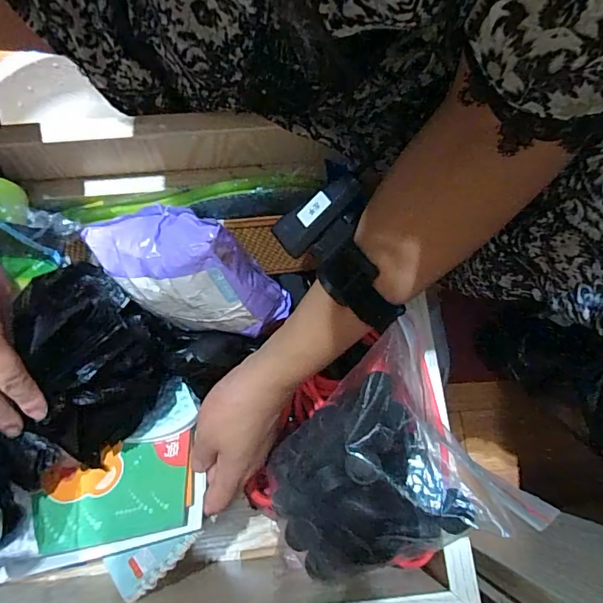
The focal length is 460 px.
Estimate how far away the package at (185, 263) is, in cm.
37.9
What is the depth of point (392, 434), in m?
0.297
